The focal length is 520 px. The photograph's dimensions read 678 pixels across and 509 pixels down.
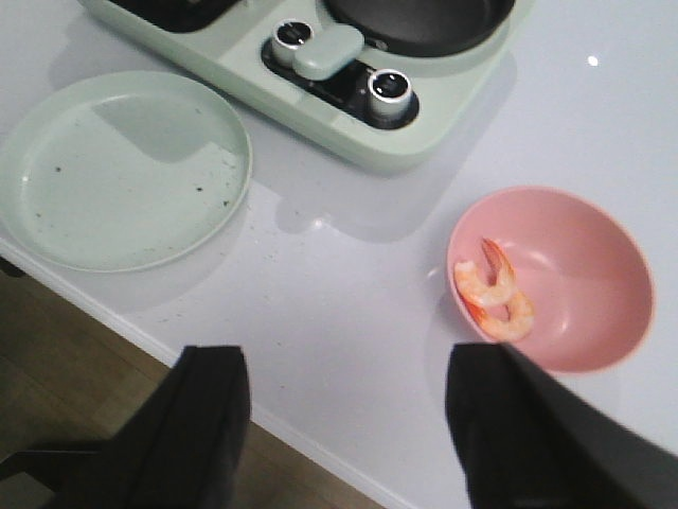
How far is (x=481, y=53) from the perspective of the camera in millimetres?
424

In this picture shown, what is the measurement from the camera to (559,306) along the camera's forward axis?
0.38 metres

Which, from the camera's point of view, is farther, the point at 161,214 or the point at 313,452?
the point at 161,214

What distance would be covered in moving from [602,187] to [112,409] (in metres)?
1.04

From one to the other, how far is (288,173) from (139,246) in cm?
12.8

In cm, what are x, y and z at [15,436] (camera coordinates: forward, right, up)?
(107.3, -65.4, -39.6)

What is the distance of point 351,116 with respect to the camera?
38.4cm

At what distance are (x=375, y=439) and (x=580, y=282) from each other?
0.18 m

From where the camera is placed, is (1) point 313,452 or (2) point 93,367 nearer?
(1) point 313,452

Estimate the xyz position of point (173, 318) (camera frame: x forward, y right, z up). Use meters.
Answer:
(0.365, -0.113, -0.053)

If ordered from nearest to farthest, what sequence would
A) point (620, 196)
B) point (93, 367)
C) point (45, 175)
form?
point (45, 175) < point (620, 196) < point (93, 367)

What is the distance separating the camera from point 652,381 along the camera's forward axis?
0.37m

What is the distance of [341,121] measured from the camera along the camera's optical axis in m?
0.38

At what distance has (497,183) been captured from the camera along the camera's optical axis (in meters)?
0.44

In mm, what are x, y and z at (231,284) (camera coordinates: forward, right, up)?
(380, -76, -31)

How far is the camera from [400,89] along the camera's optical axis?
374 mm

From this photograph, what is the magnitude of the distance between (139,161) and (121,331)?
13.7 centimetres

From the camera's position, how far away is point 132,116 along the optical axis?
436 mm

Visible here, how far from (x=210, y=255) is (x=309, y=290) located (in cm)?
7.9

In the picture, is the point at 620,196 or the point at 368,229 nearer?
the point at 368,229

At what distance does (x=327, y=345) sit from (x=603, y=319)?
189mm

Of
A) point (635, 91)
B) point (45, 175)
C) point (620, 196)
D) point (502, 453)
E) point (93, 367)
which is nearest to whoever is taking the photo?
point (502, 453)

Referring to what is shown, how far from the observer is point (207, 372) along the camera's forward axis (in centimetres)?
9.9
